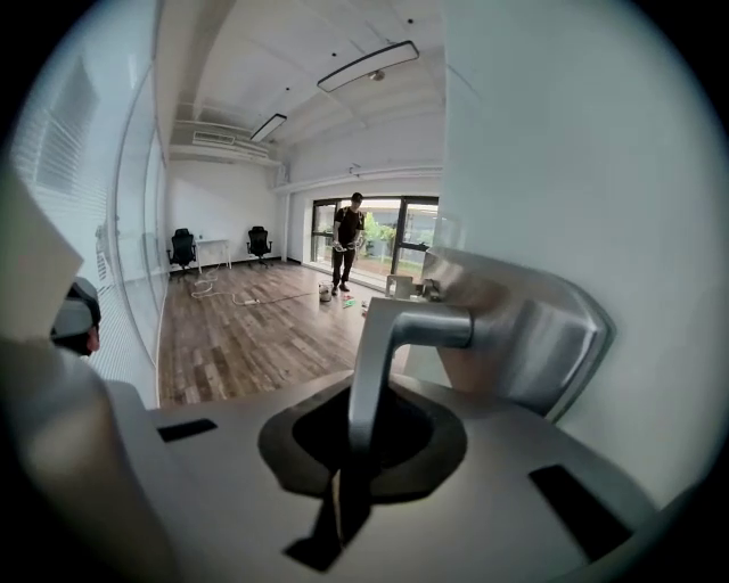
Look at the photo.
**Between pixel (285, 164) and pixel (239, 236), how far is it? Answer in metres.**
2.56 m.

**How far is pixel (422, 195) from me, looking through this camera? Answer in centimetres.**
268 cm.

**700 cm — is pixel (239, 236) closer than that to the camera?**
Yes.

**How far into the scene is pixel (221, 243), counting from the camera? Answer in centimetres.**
376 cm.

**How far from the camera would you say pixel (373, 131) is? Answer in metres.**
2.57 m.

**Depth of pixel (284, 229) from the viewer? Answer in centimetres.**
484 cm.

